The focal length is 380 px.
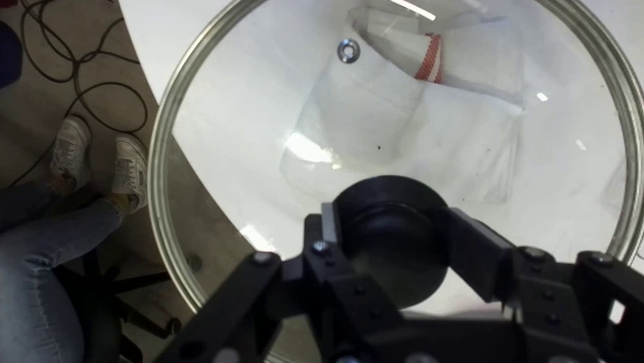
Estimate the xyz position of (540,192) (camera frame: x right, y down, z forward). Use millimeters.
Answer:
(190, 9, 332)

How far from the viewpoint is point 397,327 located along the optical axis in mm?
84

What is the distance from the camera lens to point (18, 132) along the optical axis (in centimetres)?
124.6

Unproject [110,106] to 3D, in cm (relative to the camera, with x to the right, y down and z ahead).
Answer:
(-64.9, -22.9, 116.1)

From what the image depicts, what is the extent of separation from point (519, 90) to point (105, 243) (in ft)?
5.164

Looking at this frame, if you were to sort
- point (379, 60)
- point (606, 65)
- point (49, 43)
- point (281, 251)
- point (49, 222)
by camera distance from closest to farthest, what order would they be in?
point (606, 65), point (379, 60), point (281, 251), point (49, 222), point (49, 43)

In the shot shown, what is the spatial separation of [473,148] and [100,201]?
1149 millimetres

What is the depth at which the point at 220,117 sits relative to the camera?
0.337 m

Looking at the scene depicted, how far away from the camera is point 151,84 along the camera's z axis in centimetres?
33.2

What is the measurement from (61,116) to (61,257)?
0.511m

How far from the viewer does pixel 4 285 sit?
80.9cm

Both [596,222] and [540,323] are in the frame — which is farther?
[596,222]

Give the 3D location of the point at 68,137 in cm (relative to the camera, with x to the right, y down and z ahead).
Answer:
(-77.8, -13.5, 115.7)

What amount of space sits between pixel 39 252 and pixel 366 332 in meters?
1.042

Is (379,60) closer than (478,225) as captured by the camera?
No

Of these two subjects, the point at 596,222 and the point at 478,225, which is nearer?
the point at 478,225

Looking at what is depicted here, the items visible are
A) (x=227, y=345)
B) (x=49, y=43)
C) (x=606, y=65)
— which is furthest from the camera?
(x=49, y=43)

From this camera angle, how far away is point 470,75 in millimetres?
275

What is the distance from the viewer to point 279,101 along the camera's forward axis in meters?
0.318

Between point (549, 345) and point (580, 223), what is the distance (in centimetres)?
32.7

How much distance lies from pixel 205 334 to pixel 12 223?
1.180 meters

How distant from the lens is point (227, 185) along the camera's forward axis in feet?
1.234

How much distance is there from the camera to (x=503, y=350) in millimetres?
87
